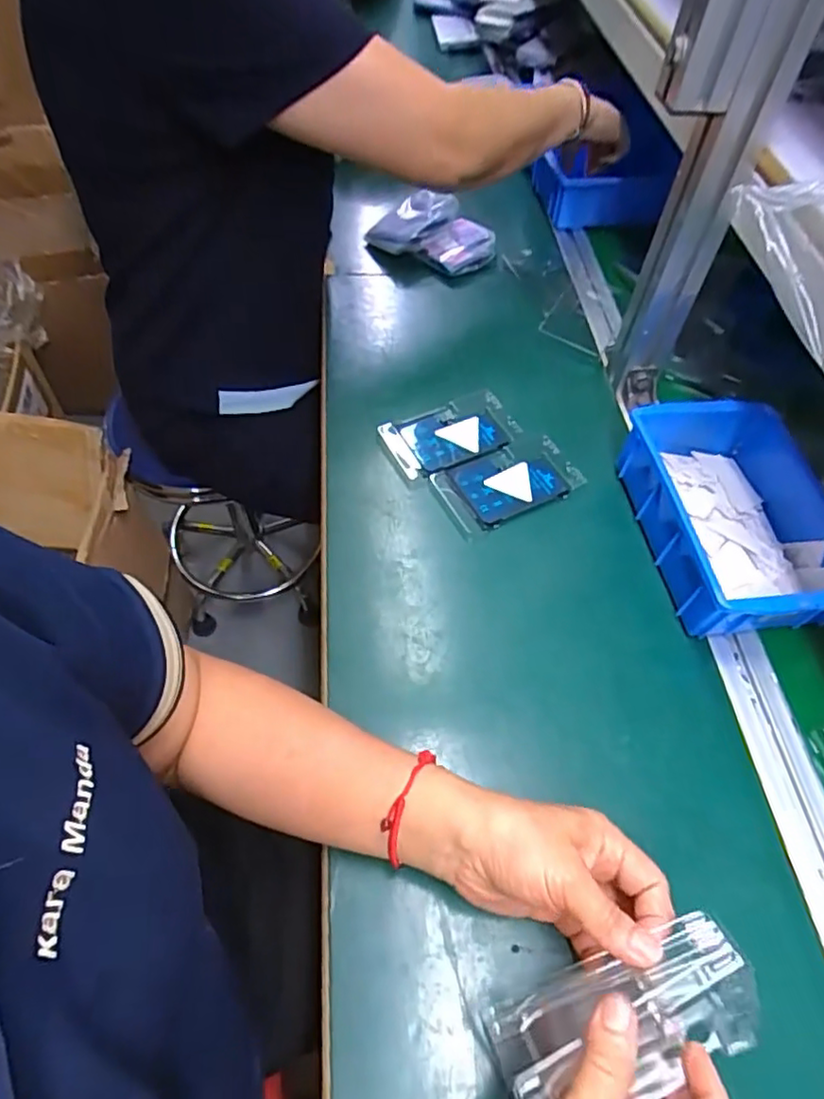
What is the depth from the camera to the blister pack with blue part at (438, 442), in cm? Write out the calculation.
Edge pixels: (392, 460), (512, 423)
Physical size parallel to the image plane ≈ 12.0 cm
Size in pixels = √((512 - 392)² + (460 - 423)²) = 126 px
Focal length ≈ 620 px
Distance from the camera = focal length × physical size / size in pixels = 620 × 12.0 / 126 = 59.0 cm
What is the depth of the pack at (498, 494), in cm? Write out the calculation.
Edge pixels: (450, 516), (569, 463)
Physical size parallel to the image plane ≈ 11.9 cm
Size in pixels = √((569 - 450)² + (516 - 463)²) = 130 px
Distance from the camera = focal length × physical size / size in pixels = 620 × 11.9 / 130 = 56.8 cm
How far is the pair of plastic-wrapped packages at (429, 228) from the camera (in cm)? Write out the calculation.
Edge pixels: (384, 214), (494, 257)
Physical size parallel to the image plane ≈ 14.4 cm
Size in pixels = √((494 - 384)² + (257 - 214)²) = 118 px
Distance from the camera = focal length × physical size / size in pixels = 620 × 14.4 / 118 = 75.7 cm
